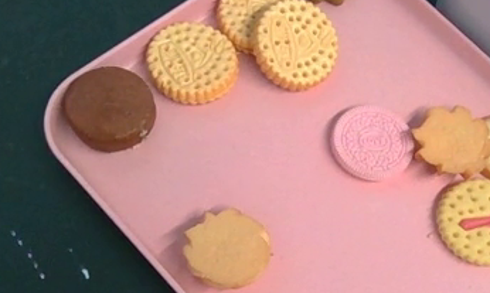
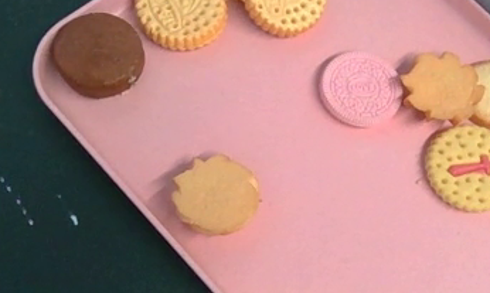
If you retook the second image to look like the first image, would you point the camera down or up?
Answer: up
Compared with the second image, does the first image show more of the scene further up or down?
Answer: up
